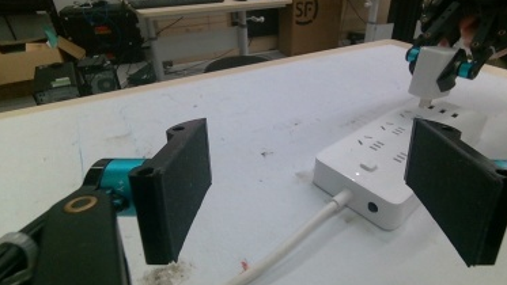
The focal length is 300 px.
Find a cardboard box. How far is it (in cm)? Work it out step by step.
Position in the image: (309, 19)
Endpoints: (280, 17), (340, 17)
Span in the image = 340 - 280 = 60 px
Real span: about 57.9 cm
Depth = focal length * real span / span in the image = 300 * 57.9 / 60 = 289.5 cm
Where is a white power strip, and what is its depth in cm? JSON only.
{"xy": [359, 164], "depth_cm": 26.0}
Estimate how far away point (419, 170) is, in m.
0.10
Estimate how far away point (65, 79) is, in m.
1.36
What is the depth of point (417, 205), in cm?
25.6
